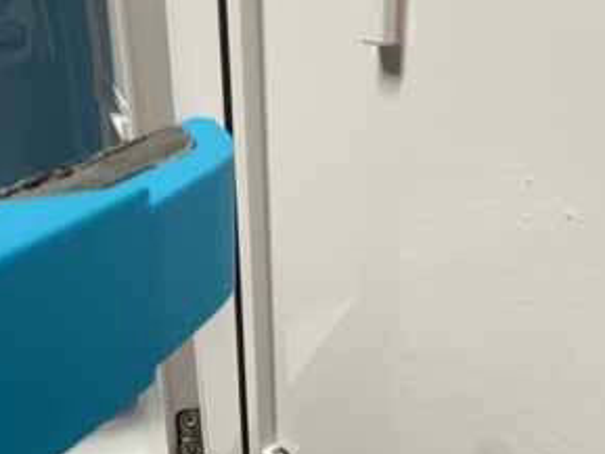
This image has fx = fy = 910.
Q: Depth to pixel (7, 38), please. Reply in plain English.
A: The depth of pixel (7, 38) is 485 millimeters.
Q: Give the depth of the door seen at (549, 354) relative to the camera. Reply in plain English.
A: Relative to the camera, the door seen at (549, 354) sits at a depth of 215 millimeters.
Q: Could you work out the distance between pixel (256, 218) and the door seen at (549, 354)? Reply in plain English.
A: The segment joining pixel (256, 218) and the door seen at (549, 354) has a length of 101 millimeters.
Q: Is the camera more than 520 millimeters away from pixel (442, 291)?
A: No
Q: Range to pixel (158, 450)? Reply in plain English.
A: The z-distance from the camera to pixel (158, 450) is 377 millimeters.
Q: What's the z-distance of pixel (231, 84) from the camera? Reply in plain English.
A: Pixel (231, 84) is at a depth of 267 millimeters.
